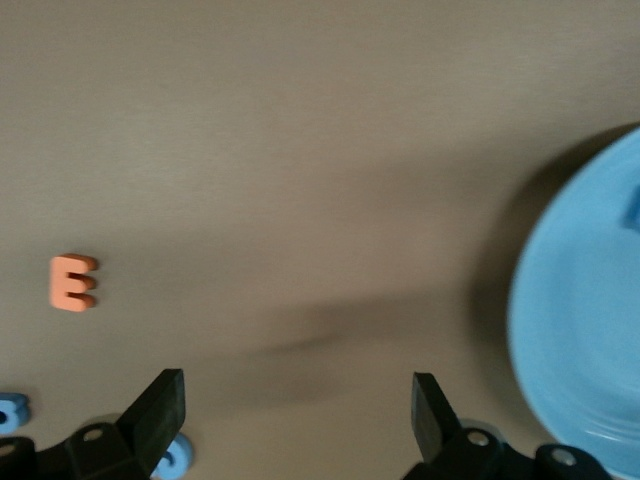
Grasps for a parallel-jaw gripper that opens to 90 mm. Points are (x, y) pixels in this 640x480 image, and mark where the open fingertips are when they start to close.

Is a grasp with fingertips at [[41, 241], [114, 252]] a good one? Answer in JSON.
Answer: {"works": false, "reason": "slips"}

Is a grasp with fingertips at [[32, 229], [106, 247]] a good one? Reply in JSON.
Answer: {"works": false, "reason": "misses"}

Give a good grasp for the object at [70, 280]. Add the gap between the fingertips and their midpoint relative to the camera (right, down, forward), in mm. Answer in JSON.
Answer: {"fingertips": [[39, 272], [111, 288]], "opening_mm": 44, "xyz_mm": [-144, 21, 224]}

